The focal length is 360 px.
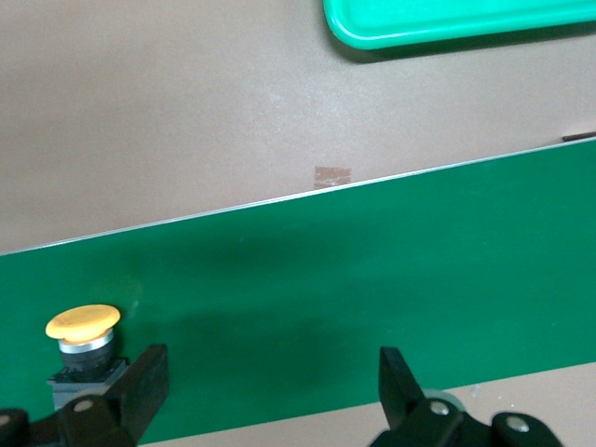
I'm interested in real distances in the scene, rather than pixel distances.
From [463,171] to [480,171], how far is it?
0.01 meters

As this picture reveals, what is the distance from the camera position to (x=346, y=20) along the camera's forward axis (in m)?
0.26

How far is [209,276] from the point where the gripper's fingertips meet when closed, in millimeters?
86

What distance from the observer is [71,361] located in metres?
0.22

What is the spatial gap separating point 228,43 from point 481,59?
19.8 centimetres

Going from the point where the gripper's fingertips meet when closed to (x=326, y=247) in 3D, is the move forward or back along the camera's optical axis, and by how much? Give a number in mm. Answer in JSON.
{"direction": "forward", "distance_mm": 64}

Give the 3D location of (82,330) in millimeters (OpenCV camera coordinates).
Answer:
(-132, 64, 216)

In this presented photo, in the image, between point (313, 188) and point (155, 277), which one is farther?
point (313, 188)

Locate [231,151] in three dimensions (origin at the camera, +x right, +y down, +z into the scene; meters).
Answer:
(-0.055, -0.059, 0.289)

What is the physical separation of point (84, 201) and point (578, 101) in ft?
1.34

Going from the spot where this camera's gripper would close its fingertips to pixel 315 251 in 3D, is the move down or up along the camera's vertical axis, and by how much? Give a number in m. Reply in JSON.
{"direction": "up", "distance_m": 0.043}

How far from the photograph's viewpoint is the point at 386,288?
233 mm

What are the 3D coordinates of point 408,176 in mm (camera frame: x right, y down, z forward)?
(67, -30, 222)

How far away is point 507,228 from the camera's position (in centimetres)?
22.8

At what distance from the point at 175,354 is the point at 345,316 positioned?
0.12m

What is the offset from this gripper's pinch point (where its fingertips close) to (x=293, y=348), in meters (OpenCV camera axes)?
(0.006, 0.022, 0.075)

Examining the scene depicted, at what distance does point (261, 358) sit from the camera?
0.785ft

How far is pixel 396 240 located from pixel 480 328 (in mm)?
84

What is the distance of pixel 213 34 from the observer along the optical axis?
0.28m

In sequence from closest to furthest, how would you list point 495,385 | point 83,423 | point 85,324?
point 83,423
point 85,324
point 495,385

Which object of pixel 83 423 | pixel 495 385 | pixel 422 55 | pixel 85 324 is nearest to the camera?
pixel 83 423

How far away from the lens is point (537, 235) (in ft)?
0.75

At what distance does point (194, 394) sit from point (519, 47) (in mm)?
353

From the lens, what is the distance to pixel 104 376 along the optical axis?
22.2cm

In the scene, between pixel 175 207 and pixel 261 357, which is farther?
pixel 175 207

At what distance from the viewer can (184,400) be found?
24.3 cm

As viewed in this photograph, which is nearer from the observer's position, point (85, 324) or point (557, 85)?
point (85, 324)
